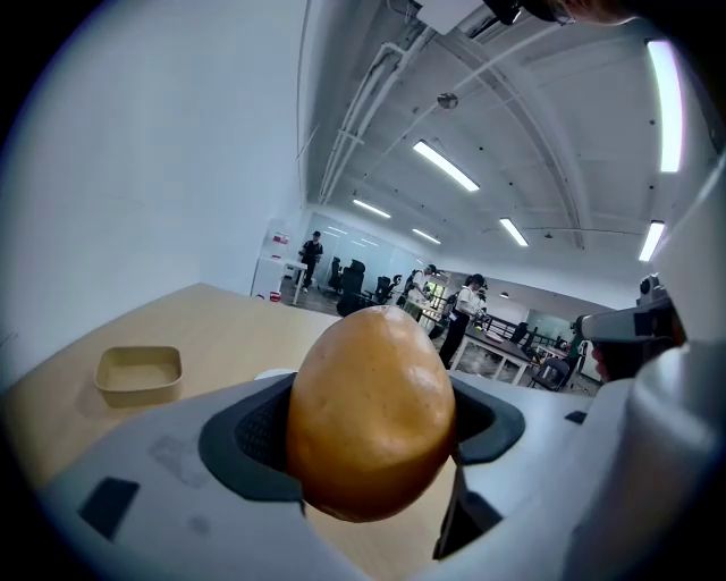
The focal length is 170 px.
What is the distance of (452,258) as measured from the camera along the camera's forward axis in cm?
541.4

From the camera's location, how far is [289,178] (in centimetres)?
175.7

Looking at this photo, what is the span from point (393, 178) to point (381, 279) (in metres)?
2.88

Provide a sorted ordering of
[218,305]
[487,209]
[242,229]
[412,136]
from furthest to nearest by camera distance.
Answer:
[487,209] → [412,136] → [242,229] → [218,305]

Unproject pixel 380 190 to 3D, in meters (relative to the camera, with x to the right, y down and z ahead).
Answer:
(0.468, -3.036, 4.763)

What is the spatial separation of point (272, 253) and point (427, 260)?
5.22 meters

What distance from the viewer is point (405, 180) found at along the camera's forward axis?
3861 mm

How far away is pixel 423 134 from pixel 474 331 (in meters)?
3.16

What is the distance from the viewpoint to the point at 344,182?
465.4cm

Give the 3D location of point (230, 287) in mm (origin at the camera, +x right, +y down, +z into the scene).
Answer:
(-1020, -19, 1113)

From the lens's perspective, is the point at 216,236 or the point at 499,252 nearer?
the point at 216,236

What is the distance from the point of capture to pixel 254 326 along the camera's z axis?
53.4 cm

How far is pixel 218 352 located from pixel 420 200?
5452mm

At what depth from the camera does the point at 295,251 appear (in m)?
4.77

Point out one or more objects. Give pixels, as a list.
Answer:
- tray (141,373)
- food (371,415)

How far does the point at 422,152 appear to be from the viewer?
1791 mm

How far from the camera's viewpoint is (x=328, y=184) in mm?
3654

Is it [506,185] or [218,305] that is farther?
[506,185]
